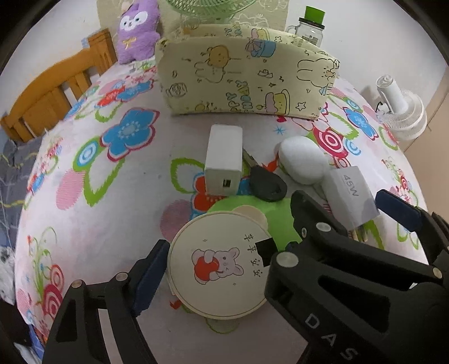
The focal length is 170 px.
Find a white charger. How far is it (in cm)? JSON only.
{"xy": [223, 158], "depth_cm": 11.8}
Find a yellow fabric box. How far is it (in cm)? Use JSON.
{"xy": [215, 67], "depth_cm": 13.2}
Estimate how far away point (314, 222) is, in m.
0.078
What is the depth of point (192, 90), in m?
0.157
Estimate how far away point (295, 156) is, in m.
0.147
